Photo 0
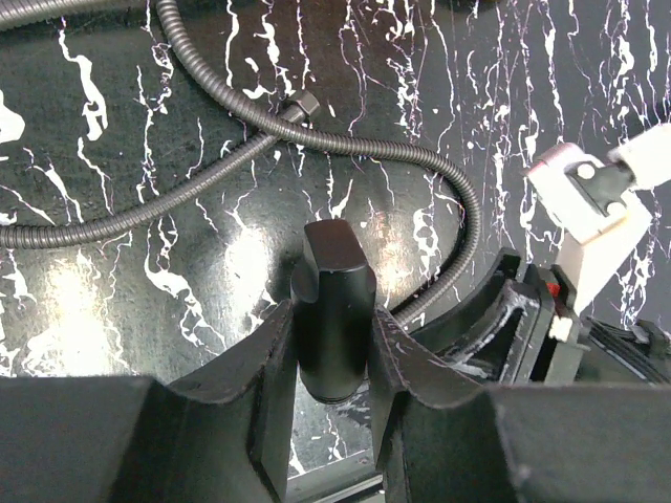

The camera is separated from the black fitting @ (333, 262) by 11.0 cm.
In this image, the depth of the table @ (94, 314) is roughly 26.7 cm.
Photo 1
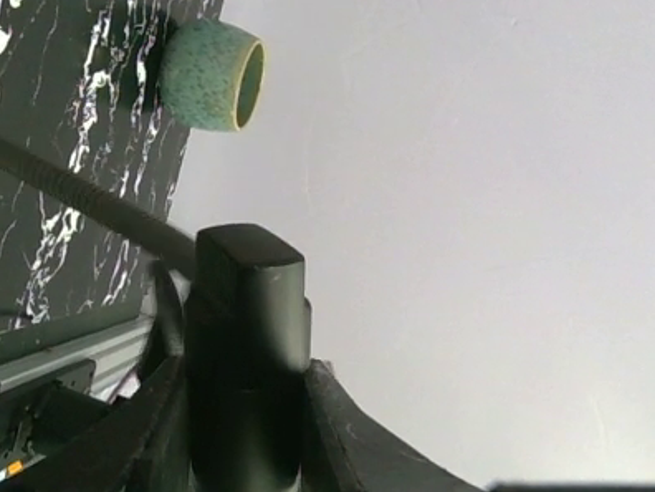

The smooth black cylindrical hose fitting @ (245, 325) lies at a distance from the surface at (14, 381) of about 45.5 cm.
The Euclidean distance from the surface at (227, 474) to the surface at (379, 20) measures 75.0 cm.
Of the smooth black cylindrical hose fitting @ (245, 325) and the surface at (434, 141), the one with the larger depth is the surface at (434, 141).
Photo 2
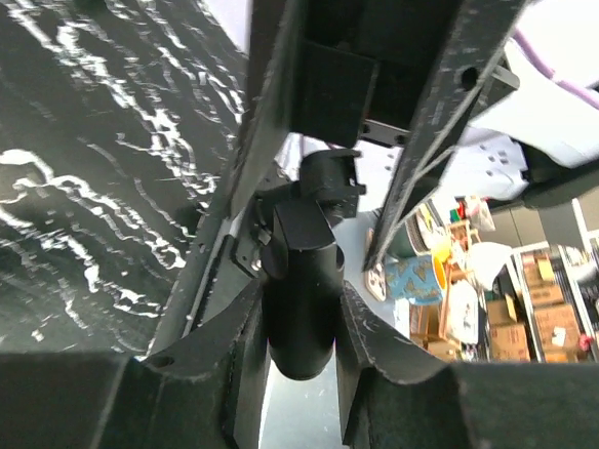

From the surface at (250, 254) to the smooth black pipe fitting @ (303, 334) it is 38.5 cm.
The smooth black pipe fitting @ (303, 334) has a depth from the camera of 12.2 cm.
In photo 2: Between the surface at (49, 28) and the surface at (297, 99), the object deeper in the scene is the surface at (49, 28).
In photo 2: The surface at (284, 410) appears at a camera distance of 48.1 cm.
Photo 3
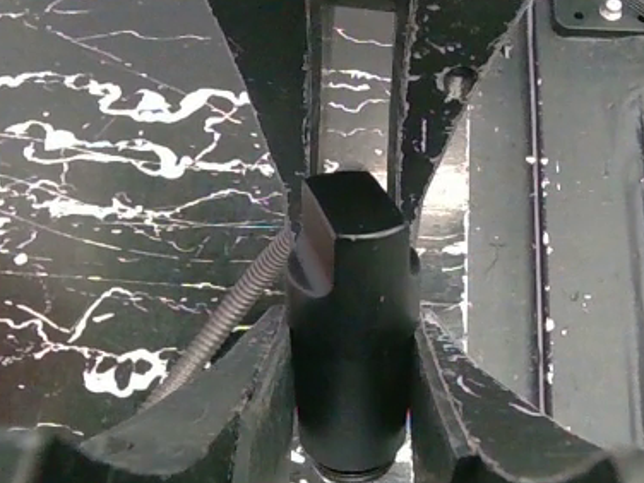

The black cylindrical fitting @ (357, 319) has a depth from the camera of 11.5 cm.
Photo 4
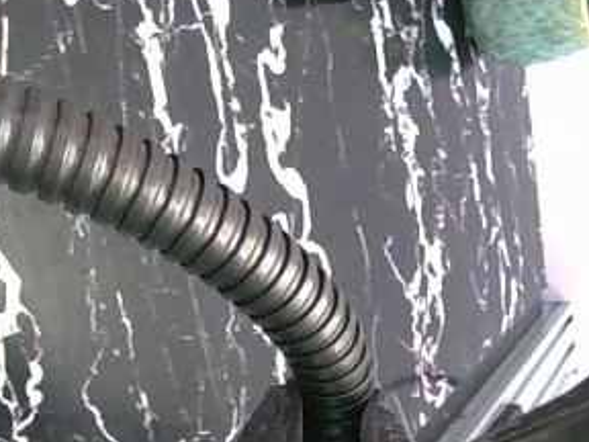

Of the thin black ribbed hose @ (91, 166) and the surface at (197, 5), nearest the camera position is the thin black ribbed hose @ (91, 166).
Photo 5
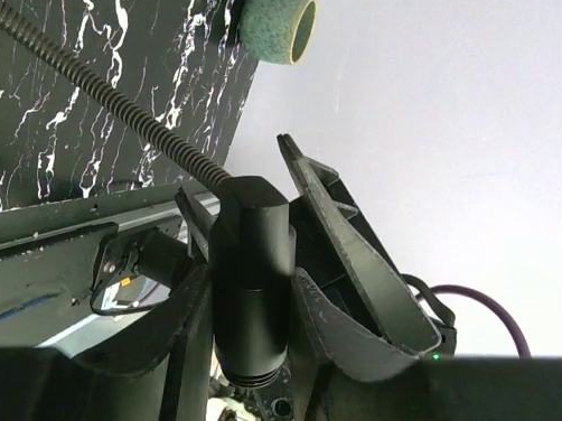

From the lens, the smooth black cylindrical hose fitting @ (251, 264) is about 11.9 cm away.
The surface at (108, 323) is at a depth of 57.6 cm.
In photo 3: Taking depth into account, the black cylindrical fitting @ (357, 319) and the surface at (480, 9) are 5.8 cm apart.
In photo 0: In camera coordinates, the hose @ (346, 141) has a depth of 32.4 cm.
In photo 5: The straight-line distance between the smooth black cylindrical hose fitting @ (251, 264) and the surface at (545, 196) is 74.7 cm.
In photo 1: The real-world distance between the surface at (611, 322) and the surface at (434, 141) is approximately 29.5 cm.
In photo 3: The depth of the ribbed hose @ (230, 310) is 36.2 cm.
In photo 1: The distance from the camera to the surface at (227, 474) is 12.5 cm.
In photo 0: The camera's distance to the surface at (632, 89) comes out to 47.7 cm.
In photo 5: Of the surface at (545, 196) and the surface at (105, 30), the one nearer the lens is the surface at (105, 30).
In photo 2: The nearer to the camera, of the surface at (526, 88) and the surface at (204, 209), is the surface at (526, 88).
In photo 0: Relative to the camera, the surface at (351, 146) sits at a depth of 32.7 cm.
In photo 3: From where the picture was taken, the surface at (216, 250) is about 38.6 cm away.
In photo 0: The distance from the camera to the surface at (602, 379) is 17.5 cm.
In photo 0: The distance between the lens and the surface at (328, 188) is 32.9 cm.
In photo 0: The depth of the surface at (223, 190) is 29.6 cm.
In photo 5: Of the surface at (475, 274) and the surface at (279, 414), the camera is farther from the surface at (475, 274).
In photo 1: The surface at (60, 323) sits 56.1 cm from the camera.
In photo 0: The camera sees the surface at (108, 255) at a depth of 26.8 cm.
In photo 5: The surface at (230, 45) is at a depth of 60.9 cm.
